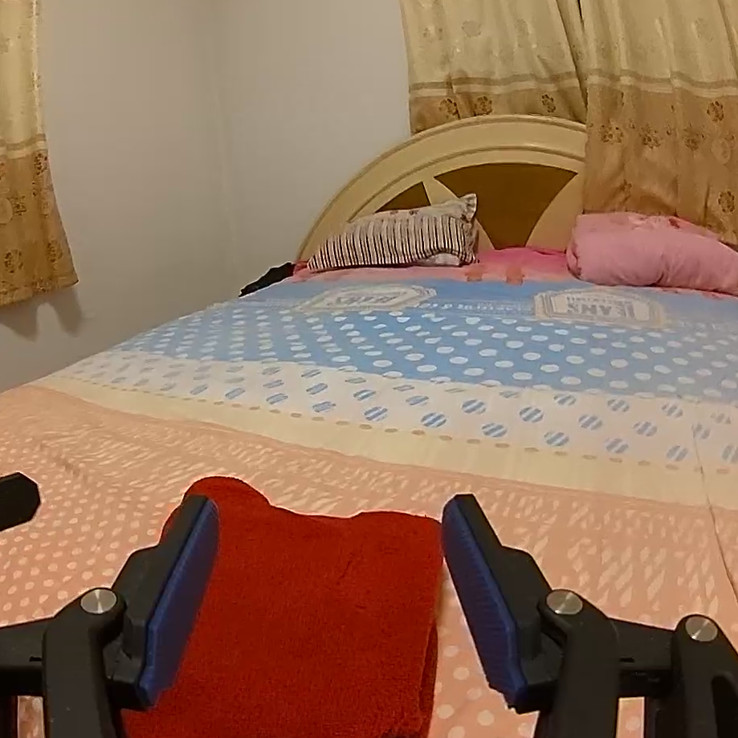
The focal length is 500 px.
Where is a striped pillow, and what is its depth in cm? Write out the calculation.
Position in the image: (395, 238)
Edges: (328, 237), (477, 228)
Apparent span = √((477 - 328)² + (237 - 228)²) = 149 px
True span ≈ 55.9 cm
Distance from the camera = focal length · true span / apparent span = 500 · 55.9 / 149 = 187.6 cm
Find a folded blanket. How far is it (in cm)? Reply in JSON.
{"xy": [656, 254], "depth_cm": 110.8}
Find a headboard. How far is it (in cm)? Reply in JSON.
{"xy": [483, 161], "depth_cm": 169.8}
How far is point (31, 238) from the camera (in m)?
1.528
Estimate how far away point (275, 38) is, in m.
1.964
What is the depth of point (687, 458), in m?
0.415
